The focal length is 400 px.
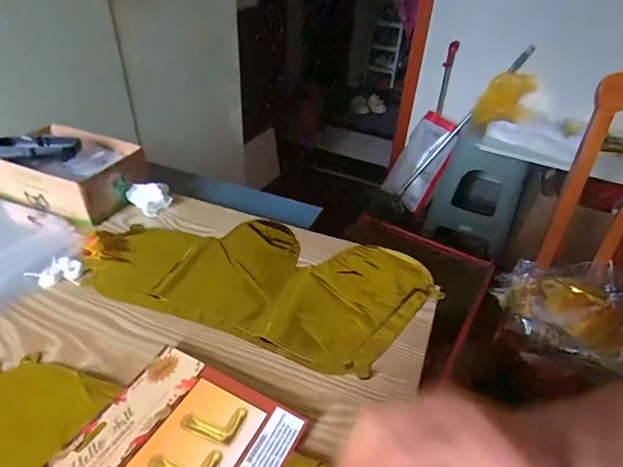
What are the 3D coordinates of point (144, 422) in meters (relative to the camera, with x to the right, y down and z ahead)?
(-0.142, 0.161, 0.343)

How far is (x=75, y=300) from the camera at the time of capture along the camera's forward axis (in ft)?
1.518

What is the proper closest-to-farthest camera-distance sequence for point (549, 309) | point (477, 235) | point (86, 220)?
point (86, 220)
point (549, 309)
point (477, 235)

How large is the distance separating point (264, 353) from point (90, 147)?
45.8cm

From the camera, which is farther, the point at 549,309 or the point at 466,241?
the point at 466,241

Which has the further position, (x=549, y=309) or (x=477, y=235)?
(x=477, y=235)

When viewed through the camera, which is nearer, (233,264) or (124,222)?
(233,264)

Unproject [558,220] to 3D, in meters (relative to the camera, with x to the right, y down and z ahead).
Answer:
(0.641, -0.034, 1.021)

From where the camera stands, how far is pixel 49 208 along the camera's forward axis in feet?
1.940

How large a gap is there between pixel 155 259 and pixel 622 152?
2303 millimetres

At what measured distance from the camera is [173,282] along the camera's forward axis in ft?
1.616

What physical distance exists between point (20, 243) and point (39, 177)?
0.091 m

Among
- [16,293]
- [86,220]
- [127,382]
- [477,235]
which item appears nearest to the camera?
[127,382]

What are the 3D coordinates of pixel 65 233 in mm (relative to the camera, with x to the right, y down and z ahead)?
(-334, 1, 558)

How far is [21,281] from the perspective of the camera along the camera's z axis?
483 mm

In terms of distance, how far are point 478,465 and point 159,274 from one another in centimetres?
41.9

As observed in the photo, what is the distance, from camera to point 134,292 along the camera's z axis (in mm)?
479

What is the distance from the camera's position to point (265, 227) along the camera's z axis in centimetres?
58.2

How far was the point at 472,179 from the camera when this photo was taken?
1.772 m

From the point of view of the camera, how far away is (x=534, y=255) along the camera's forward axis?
2032 millimetres

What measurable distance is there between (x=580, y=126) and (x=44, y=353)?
2.385 m

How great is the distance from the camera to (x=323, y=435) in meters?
0.341

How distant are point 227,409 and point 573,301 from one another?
30.46 inches
